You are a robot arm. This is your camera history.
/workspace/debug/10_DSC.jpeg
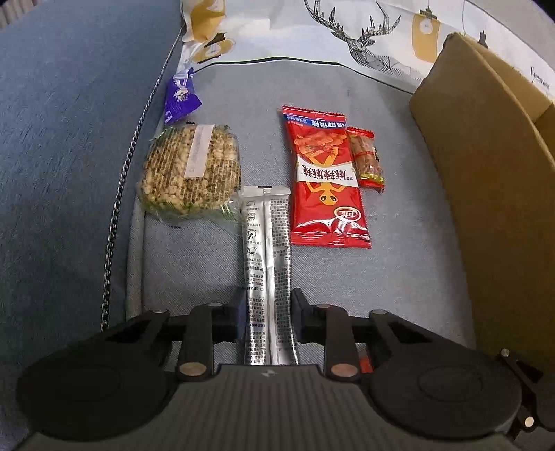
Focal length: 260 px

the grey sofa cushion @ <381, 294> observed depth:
18cm
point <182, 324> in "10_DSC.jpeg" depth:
9cm
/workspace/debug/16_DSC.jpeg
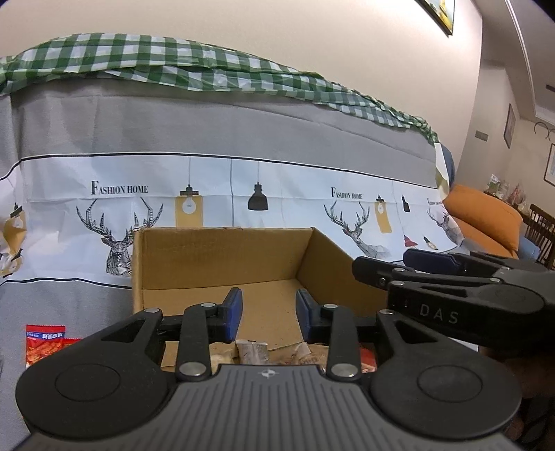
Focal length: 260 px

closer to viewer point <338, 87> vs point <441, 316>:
Point <441, 316>
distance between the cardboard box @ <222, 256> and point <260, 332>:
12cm
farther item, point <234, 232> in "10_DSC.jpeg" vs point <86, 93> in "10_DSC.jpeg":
Point <234, 232> in "10_DSC.jpeg"
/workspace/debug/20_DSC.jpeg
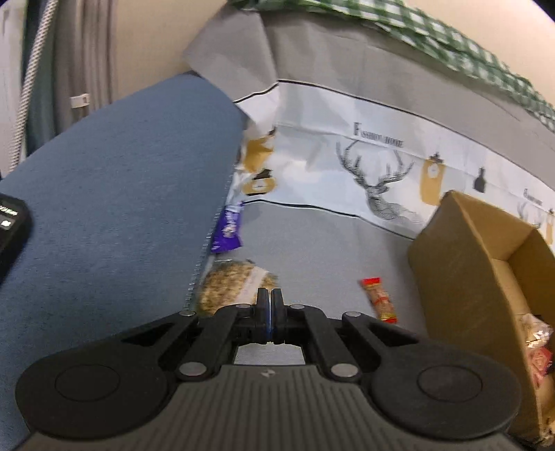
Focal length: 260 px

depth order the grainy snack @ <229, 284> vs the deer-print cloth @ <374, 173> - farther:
The deer-print cloth
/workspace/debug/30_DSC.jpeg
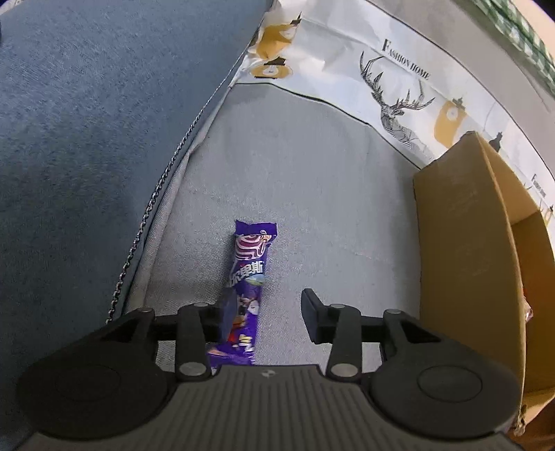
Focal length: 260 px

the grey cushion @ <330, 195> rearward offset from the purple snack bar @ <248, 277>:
10cm
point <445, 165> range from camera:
28cm
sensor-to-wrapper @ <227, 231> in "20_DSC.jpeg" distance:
31cm
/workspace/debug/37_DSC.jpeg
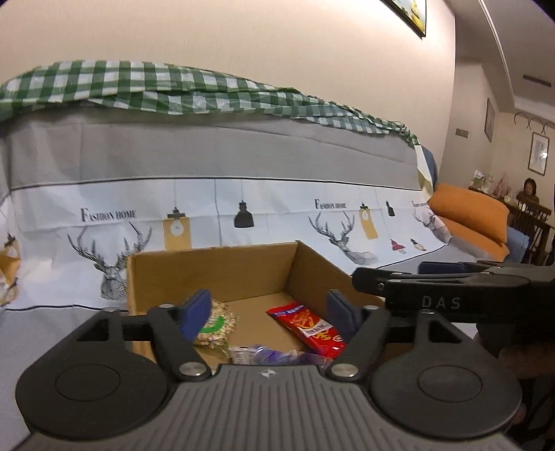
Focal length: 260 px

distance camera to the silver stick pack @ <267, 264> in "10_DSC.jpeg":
17cm
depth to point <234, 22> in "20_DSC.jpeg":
36cm
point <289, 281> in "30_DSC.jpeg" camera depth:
22cm
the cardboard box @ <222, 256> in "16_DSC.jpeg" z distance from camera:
37cm
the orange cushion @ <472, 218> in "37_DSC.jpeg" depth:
98cm
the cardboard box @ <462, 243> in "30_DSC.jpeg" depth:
22cm
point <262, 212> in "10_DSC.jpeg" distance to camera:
18cm
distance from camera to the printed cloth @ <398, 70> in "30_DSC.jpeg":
38cm
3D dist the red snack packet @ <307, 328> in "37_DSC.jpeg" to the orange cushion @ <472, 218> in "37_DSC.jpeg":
114cm
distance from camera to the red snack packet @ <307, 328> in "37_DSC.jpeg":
36cm
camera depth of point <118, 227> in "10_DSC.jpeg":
15cm
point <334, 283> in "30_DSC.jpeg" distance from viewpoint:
23cm
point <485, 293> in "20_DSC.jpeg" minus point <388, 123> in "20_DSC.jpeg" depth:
-28cm
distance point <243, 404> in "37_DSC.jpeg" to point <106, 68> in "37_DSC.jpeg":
65cm
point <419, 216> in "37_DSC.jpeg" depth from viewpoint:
106cm
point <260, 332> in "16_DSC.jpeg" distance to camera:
33cm
